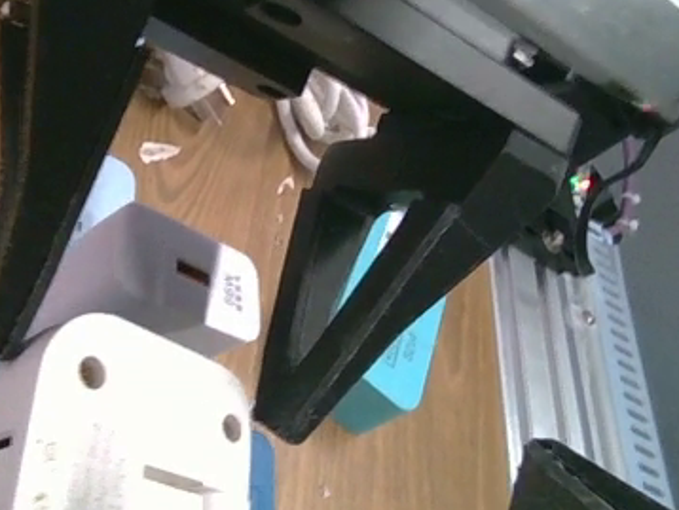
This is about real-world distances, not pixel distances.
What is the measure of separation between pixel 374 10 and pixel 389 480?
237 millimetres

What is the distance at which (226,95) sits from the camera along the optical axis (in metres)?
0.34

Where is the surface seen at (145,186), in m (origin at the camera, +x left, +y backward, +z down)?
(0.082, -0.304, -0.029)

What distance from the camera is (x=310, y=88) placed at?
1.207 feet

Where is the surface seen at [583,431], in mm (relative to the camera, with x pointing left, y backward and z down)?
(-129, -425, 94)

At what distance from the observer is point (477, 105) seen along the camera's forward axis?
0.454ft

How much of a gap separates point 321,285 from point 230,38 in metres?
0.06

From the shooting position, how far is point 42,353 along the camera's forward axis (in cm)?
12.4

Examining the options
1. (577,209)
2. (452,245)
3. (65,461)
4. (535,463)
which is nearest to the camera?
(535,463)

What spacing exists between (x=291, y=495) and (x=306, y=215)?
0.461 ft

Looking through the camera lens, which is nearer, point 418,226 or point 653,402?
point 418,226

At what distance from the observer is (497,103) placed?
0.14m

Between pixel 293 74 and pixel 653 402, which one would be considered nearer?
pixel 293 74

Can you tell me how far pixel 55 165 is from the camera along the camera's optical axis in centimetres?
11.2

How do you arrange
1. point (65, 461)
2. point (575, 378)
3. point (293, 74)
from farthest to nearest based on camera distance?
point (575, 378)
point (293, 74)
point (65, 461)

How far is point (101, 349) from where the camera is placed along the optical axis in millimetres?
134

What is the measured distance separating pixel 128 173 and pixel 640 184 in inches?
19.99

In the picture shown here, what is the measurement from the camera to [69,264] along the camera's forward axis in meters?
0.19

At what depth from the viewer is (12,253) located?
0.12 m

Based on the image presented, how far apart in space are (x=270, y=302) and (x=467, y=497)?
123 mm

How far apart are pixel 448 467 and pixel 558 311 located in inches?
6.38

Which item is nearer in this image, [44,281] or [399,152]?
[44,281]

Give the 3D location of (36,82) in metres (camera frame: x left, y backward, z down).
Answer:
(0.045, -0.106, -0.026)
